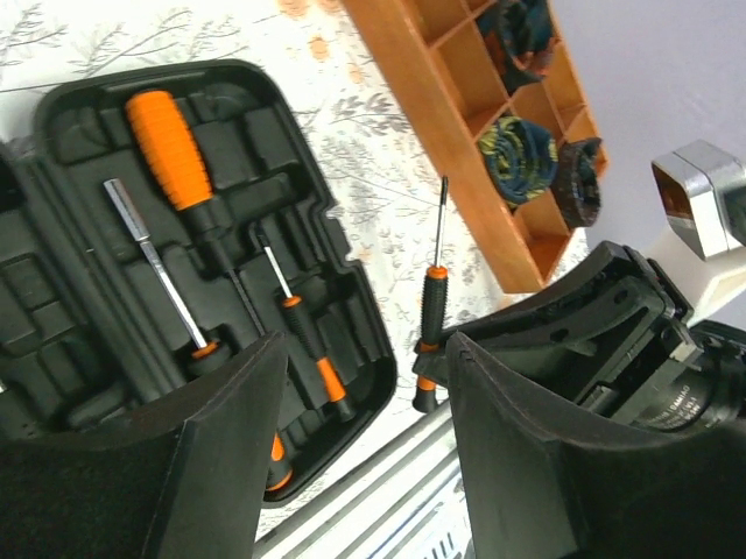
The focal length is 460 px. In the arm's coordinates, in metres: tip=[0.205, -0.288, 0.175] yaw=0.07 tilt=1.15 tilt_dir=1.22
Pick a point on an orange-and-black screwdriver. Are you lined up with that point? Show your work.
Orange-and-black screwdriver: at (167, 142)
Spot straight below the gripper: (202, 338)
Error right in the picture ≈ -0.026 m
Error up in the picture ≈ 0.103 m
Picture right, in the arm's axes = (cos(yaw), sin(yaw)) = (cos(0.07), sin(0.07)) = (0.998, 0.070)
Picture up, in the arm's axes = (-sin(yaw), cos(yaw)) = (-0.070, 0.998)
Move = error right × picture right + error up × picture up = -0.026 × (0.998, 0.070) + 0.103 × (-0.070, 0.998) = (-0.033, 0.101) m
New position = tip + move = (0.205, -0.288) + (-0.033, 0.101) = (0.172, -0.187) m
Length of the move = √((-0.033)² + 0.101²) = 0.106 m
Lined up (within 0.02 m)? 0.106 ≥ 0.02, so no
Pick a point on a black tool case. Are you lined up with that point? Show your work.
Black tool case: at (94, 338)
Spot straight below the gripper: (202, 338)
Error right in the picture ≈ -0.051 m
Error up in the picture ≈ 0.001 m
Picture right, in the arm's axes = (cos(yaw), sin(yaw)) = (cos(0.07), sin(0.07)) = (0.998, 0.070)
Picture up, in the arm's axes = (-sin(yaw), cos(yaw)) = (-0.070, 0.998)
Move = error right × picture right + error up × picture up = -0.051 × (0.998, 0.070) + 0.001 × (-0.070, 0.998) = (-0.051, -0.003) m
New position = tip + move = (0.205, -0.288) + (-0.051, -0.003) = (0.154, -0.291) m
Length of the move = √((-0.051)² + (-0.003)²) = 0.051 m
Lined up (within 0.02 m)? 0.051 ≥ 0.02, so no
